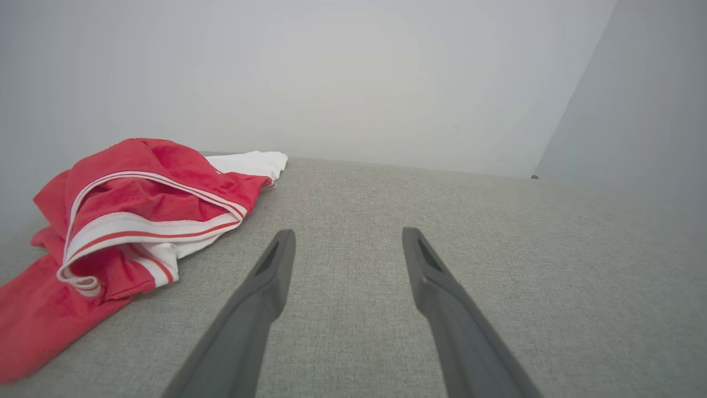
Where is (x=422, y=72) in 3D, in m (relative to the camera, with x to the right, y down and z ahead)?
(0.150, -0.257, 0.575)

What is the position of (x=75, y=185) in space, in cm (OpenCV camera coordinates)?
(-22.0, -0.6, 20.5)

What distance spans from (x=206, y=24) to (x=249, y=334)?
2.013ft

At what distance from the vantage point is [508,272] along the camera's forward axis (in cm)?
24.0

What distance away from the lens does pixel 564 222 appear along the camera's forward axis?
1.006ft

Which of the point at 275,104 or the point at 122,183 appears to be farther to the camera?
the point at 275,104

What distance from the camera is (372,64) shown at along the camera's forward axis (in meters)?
0.562

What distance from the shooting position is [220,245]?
25.2 centimetres

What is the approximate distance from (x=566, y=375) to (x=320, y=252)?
0.203 metres

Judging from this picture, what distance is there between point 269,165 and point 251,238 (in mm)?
134

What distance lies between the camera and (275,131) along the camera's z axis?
0.629 metres

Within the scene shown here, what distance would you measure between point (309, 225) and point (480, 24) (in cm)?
54.1

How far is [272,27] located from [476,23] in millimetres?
402

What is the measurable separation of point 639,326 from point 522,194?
0.182 metres

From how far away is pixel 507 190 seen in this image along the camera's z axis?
14.18 inches

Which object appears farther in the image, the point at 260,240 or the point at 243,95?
the point at 243,95

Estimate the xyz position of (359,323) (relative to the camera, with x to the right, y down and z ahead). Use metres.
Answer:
(0.005, 0.096, 0.198)

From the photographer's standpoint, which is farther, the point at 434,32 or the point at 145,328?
the point at 434,32

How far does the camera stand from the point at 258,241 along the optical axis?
259 millimetres

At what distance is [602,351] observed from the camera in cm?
18.8

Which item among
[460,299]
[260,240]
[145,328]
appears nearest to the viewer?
[460,299]

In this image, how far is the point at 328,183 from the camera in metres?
0.351

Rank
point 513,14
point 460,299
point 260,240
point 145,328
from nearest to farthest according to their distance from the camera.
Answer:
point 460,299
point 145,328
point 260,240
point 513,14
